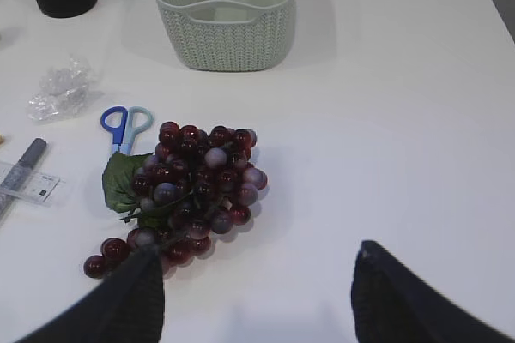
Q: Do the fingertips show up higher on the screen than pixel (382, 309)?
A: yep
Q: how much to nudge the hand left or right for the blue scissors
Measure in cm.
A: 13.4 centimeters to the left
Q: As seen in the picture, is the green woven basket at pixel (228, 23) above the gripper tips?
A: yep
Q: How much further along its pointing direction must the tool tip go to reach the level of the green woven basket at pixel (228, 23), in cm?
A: about 36.7 centimeters
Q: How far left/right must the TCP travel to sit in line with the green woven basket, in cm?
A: 2.1 centimeters to the left
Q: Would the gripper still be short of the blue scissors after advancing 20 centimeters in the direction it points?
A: yep
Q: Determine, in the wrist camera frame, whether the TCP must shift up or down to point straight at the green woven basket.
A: up
